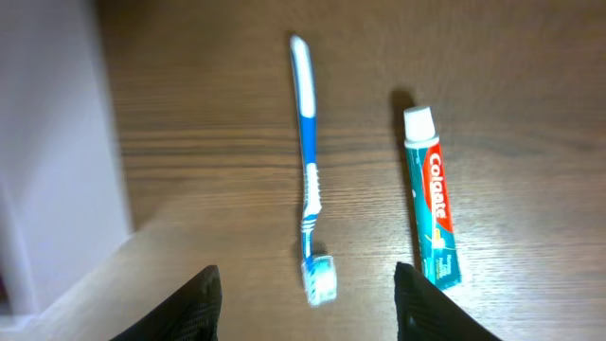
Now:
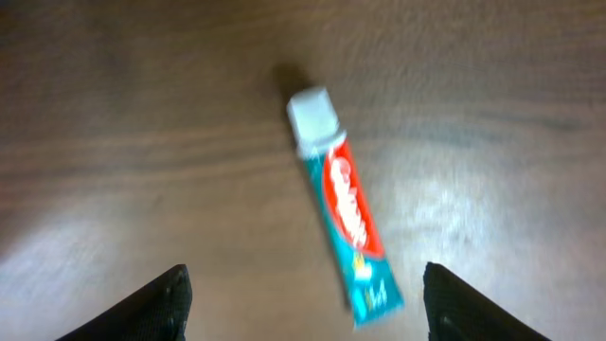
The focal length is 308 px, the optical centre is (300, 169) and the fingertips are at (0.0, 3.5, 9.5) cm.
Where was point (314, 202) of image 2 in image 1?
[407, 186]
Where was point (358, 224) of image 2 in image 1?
[440, 205]
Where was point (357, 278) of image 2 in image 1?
[433, 246]
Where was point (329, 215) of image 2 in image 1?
[422, 194]
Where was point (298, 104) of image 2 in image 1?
[413, 115]
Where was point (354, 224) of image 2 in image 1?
[437, 205]
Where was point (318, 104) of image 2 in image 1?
[427, 115]
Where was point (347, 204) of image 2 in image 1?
[434, 188]
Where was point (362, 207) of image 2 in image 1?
[444, 193]
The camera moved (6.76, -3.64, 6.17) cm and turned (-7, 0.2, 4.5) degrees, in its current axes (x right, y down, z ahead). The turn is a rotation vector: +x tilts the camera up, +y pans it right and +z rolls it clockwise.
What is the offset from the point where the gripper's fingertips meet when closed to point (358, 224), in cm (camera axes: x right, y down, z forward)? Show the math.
Same point in image 1: (440, 205)
Lens distortion: small
With the camera's turn undone = (440, 205) rotated by (7, -0.2, -4.5) degrees = (439, 156)
Disparity in x = 439 - 358 = 81 px
Pixels from centre = 439 - 300 = 139 px
Depth = (focal length * move right - pixels from centre * move ahead) / disparity = (308 * 6.76 - 139 * 6.17) / 81 = (2082.08 - 857.63) / 81 = 1224.45 / 81 = 15.1 cm
Right of the camera = (x - centre x) * depth / focal length = (358 - 300) * 15.1 / 308 = 2.8 cm
Down from the camera = (y - centre y) * depth / focal length = (224 - 169) * 15.1 / 308 = 2.7 cm
Offset = (right, down, depth) - fingertips = (2.8, 2.7, 15.1) - (0.0, 3.5, 9.5) = (2.8, -0.8, 5.6) cm
Would closing now pinch that exact spot? no
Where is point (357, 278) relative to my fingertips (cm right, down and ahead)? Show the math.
Same point in image 1: (433, 246)
Lens distortion: small
With the camera's turn undone = (433, 246) rotated by (7, -0.2, -4.5) degrees = (433, 197)
Disparity in y = 197 - 278 = -81 px
Pixels from centre = 197 - 169 = 28 px
Depth = (focal length * move down - pixels from centre * move ahead) / disparity = (308 * (-3.64) - 28 * 6.17) / (-81) = (-1121.12 - 172.76) / (-81) = -1293.88 / (-81) = 16.0 cm
Right of the camera = (x - centre x) * depth / focal length = (357 - 300) * 16.0 / 308 = 3.0 cm
Down from the camera = (y - centre y) * depth / focal length = (278 - 169) * 16.0 / 308 = 5.7 cm
Offset = (right, down, depth) - fingertips = (3.0, 5.7, 16.0) - (0.0, 3.5, 9.5) = (3.0, 2.2, 6.5) cm
Would closing now pinch that exact spot? no
